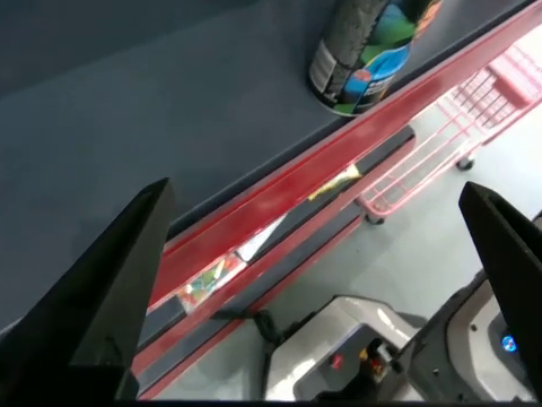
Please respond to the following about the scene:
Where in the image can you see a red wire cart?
(462,124)

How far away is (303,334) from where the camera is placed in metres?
0.94

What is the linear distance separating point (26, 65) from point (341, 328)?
2.929 ft

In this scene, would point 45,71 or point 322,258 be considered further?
point 322,258

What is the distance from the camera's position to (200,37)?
30.2cm

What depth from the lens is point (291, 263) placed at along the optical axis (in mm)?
1107

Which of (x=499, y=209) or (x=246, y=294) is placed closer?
(x=499, y=209)

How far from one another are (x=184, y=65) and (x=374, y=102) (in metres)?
0.15

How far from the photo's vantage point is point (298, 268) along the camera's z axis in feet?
3.65

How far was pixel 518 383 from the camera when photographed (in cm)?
34.6

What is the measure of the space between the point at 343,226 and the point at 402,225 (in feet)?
0.98

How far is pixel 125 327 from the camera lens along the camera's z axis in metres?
0.09

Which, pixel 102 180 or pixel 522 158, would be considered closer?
pixel 102 180

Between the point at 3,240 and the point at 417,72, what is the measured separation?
1.104ft

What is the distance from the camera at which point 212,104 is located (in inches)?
10.89

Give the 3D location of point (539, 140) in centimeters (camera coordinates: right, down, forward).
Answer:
(123.7, -29.0, 163.1)

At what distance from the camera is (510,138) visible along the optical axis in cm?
160.9

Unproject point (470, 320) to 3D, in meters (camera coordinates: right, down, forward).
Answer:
(0.209, 0.123, 0.372)
